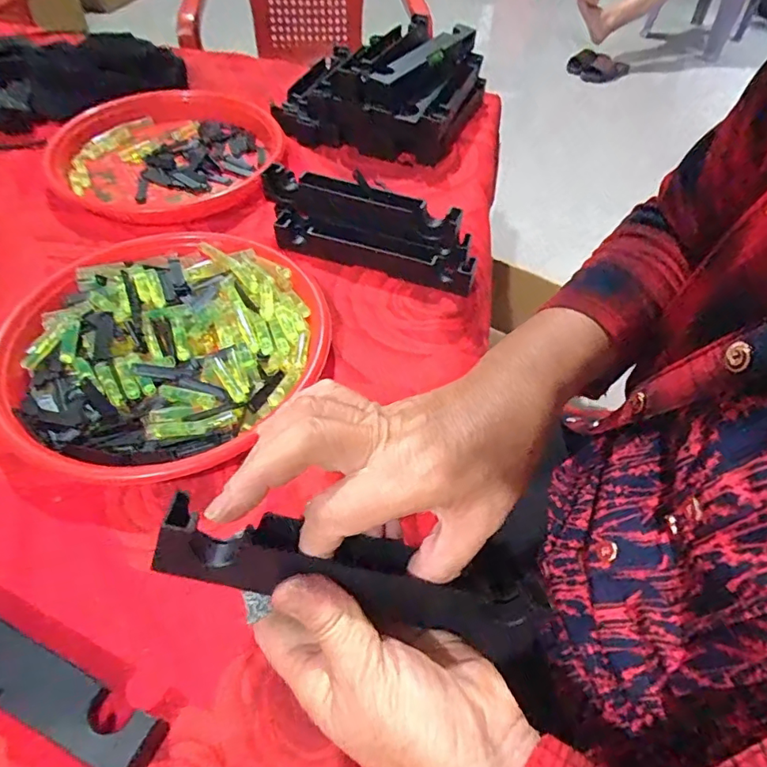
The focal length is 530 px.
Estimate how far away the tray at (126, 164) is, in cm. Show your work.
Edges: (43, 154), (284, 154)
True size ≈ 26.6 cm
Size in pixels = 284 − 43 = 241 px
Depth = focal length × true size / size in pixels = 530 × 26.6 / 241 = 58.5 cm
